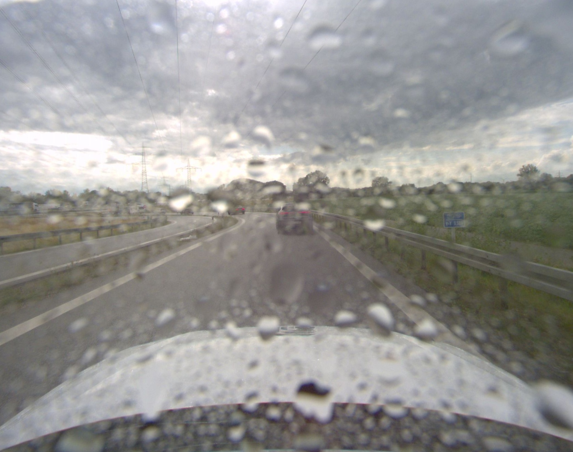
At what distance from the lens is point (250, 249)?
36.0 feet

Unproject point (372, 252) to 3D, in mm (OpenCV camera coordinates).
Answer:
(2481, 745, 9704)

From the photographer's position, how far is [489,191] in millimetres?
7336

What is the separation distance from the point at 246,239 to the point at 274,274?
7189 millimetres

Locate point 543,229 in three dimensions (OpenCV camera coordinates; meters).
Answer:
(18.27, 0.23, 24.01)

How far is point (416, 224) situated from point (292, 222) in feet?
17.5

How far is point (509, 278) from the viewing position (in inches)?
179

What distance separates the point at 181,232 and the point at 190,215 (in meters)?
51.1

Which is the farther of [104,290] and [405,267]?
[405,267]

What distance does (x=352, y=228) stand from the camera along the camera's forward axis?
17755mm

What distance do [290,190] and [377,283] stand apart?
373 inches

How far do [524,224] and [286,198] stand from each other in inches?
880

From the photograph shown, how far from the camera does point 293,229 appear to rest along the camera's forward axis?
51.1 feet

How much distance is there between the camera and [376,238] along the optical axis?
1263 cm

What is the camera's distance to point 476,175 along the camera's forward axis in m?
7.41

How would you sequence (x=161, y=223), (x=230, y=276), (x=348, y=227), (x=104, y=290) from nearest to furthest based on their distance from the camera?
(x=104, y=290) < (x=230, y=276) < (x=348, y=227) < (x=161, y=223)

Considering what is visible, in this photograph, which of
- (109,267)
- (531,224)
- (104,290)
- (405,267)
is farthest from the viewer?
(531,224)

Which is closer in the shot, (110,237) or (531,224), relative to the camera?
(110,237)

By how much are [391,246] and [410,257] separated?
2041 mm

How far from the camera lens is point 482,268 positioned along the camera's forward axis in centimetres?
500

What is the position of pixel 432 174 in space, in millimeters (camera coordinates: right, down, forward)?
(3374, -1180, 7680)

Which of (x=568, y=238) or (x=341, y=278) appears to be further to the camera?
(x=568, y=238)

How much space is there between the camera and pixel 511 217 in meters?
34.0
